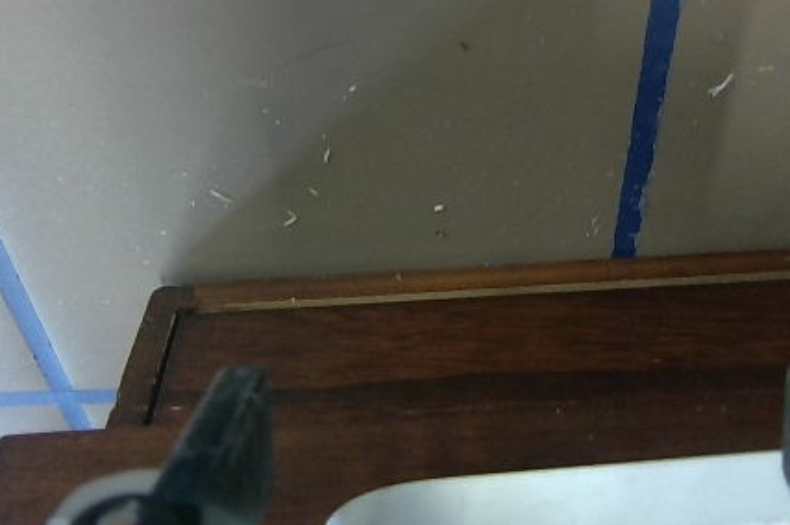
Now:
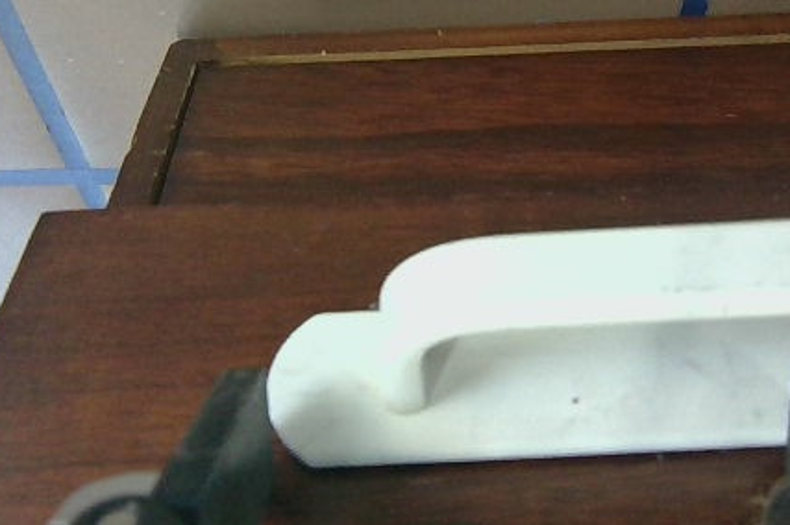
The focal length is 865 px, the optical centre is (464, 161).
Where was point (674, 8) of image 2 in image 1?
[606, 251]
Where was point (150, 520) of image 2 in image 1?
on the gripper
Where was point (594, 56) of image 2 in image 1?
[536, 299]
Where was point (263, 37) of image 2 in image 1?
[238, 283]
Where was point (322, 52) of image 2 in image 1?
[292, 298]
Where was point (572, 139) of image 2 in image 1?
[516, 387]
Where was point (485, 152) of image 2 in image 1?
[438, 401]
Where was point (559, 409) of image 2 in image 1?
out of view
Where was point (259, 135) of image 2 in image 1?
hidden
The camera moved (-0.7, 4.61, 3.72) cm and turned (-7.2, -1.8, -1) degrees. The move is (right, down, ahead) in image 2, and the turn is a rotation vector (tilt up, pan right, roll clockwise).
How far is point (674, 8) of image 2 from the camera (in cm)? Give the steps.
In image 1: (606, 251)
Lens distortion: small
Corrected for the turn = (606, 251) rotated by (7.2, 1.8, 1) degrees = (633, 145)
Parallax in y = 145 - 8 = 137 px
Pixels from centre = 145 - 161 = -16 px
Depth = (focal length * move down - pixels from centre * move ahead) / parallax = (865 * 4.61 - (-16) * 3.72) / 137 = (3987.65 - (-59.52)) / 137 = 4047.17 / 137 = 29.5 cm
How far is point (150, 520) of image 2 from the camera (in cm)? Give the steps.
In image 1: it moves with the camera, so can't triangulate
Depth by eye ~ 9.8 cm
